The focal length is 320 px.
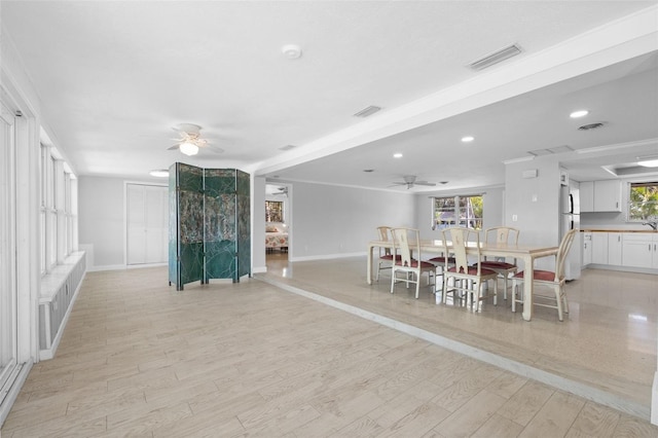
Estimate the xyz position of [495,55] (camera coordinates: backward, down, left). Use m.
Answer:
(-2.26, -1.17, -1.18)

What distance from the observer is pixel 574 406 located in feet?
6.62

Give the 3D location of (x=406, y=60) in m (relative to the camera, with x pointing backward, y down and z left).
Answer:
(-2.36, -1.18, -0.58)

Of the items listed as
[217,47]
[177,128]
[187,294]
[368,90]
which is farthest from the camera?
[187,294]

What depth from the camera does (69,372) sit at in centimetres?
245

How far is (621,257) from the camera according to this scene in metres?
6.85

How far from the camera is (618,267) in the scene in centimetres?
697

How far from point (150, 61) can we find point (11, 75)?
2.90 ft

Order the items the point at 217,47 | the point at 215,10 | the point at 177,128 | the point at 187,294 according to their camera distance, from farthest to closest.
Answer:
the point at 187,294 > the point at 177,128 > the point at 217,47 > the point at 215,10

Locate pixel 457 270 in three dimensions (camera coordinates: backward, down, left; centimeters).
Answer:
(-419, 69, -169)

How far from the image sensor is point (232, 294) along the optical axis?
16.5ft

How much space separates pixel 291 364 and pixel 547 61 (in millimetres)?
2936

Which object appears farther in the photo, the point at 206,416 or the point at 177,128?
the point at 177,128

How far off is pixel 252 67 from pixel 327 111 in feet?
3.64

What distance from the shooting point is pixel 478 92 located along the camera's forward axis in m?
2.60

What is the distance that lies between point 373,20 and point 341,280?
15.0ft

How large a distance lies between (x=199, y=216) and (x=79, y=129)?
2168mm

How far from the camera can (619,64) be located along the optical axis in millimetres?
1934

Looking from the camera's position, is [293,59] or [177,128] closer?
[293,59]

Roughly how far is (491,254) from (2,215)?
15.4 feet

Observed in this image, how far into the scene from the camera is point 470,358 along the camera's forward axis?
8.86 feet

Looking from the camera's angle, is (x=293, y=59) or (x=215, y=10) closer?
(x=215, y=10)

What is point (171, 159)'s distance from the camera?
19.4ft
